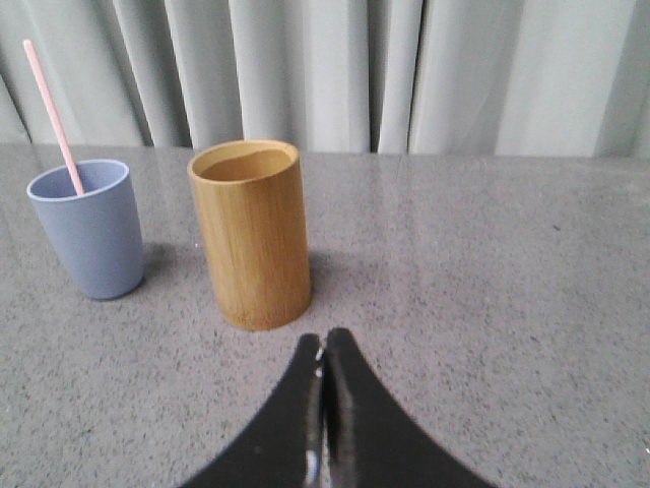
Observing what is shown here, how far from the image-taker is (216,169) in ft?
1.263

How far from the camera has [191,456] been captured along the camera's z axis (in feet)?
0.988

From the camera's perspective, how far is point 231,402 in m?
0.335

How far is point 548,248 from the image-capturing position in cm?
47.2

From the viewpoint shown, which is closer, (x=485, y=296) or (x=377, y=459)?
(x=377, y=459)

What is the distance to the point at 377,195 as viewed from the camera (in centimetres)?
58.6

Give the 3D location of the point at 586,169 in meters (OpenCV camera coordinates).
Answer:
(0.321, -0.076, 0.612)

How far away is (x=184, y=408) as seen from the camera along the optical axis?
0.333 meters

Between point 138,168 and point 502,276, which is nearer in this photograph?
point 502,276

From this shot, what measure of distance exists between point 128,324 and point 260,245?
14.2cm

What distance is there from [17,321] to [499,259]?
0.421m

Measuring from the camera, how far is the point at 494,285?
427 millimetres

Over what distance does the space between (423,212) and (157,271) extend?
28.0cm

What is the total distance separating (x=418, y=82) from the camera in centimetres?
65.0

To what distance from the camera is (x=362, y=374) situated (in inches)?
3.56

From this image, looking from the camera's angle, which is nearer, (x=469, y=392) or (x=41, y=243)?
(x=469, y=392)

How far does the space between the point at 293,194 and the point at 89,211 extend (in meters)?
0.161

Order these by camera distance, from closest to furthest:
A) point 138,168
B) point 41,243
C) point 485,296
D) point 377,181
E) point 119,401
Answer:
point 119,401 < point 485,296 < point 41,243 < point 377,181 < point 138,168

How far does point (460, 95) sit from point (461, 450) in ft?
1.576

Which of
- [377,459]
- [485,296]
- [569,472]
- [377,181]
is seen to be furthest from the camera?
[377,181]

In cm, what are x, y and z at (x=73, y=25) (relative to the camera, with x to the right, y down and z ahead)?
(-33.9, -28.1, 68.9)

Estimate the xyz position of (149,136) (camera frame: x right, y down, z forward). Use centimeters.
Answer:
(-26.9, -14.9, 78.5)

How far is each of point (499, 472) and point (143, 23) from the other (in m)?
0.681
